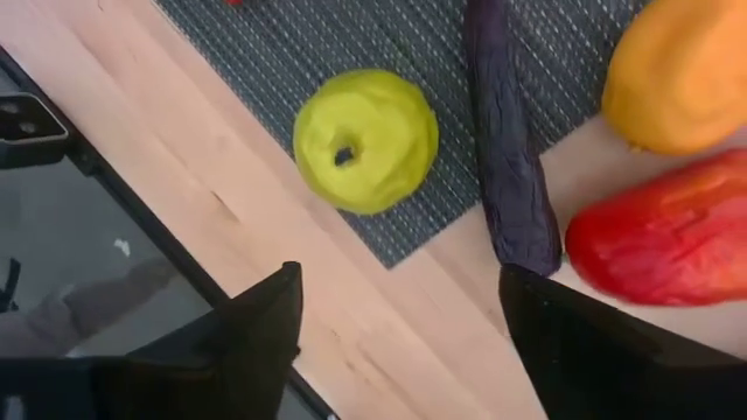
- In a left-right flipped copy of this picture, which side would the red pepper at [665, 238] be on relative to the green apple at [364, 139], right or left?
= left
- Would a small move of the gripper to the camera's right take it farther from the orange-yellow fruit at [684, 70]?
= no
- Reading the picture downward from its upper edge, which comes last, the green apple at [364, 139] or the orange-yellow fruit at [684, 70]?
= the green apple
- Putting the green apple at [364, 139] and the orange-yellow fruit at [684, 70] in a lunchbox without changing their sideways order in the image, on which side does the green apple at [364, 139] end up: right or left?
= left
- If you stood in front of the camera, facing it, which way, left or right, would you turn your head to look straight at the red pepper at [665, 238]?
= left
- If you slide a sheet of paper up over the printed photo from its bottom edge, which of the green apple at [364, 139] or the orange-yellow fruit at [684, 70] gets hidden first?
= the green apple
